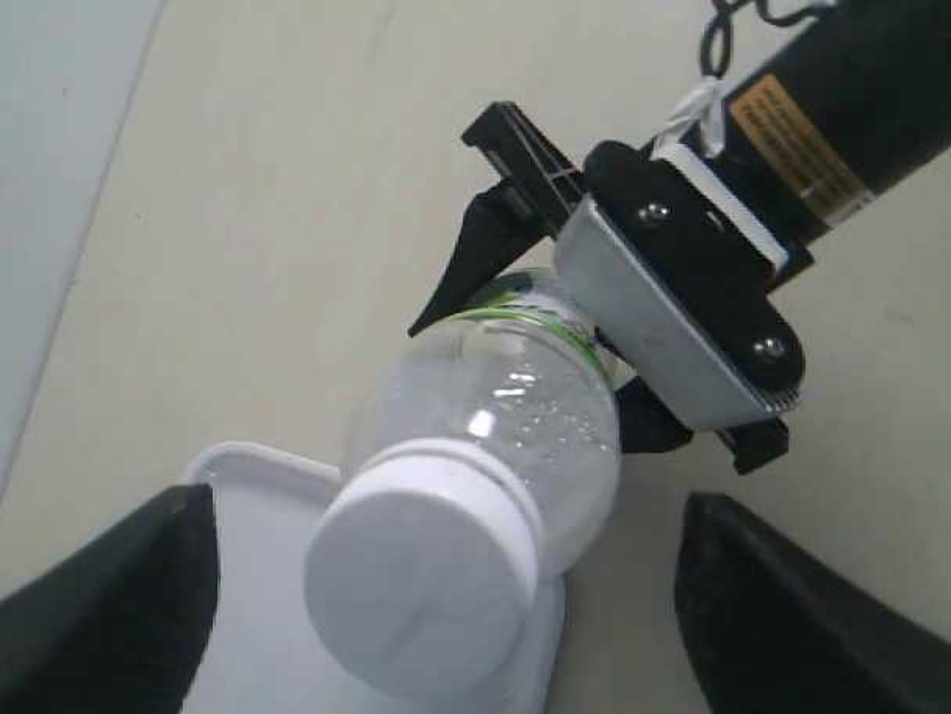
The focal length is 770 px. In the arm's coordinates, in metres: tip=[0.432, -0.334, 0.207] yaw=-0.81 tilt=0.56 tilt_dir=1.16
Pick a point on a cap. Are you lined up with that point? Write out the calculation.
Cap: at (421, 587)
Spot straight below the gripper: (465, 543)
Offset right in the picture ≈ -0.008 m
Offset up in the picture ≈ -0.007 m
Picture right, in the arm's axes = (cos(yaw), sin(yaw)) = (cos(-0.81), sin(-0.81)) = (0.689, -0.724)
Picture up, in the arm's axes = (-sin(yaw), cos(yaw)) = (0.724, 0.689)
Move = offset right · picture right + offset up · picture up = -0.008 · (0.689, -0.724) + (-0.007) · (0.724, 0.689) = (-0.011, 0.001) m
Target = tip + move = (0.432, -0.334) + (-0.011, 0.001) = (0.421, -0.333) m
Distance to move = √((-0.011)² + 0.001²) = 0.011 m
Lined up (within 0.02 m)? 0.011 < 0.02, so yes
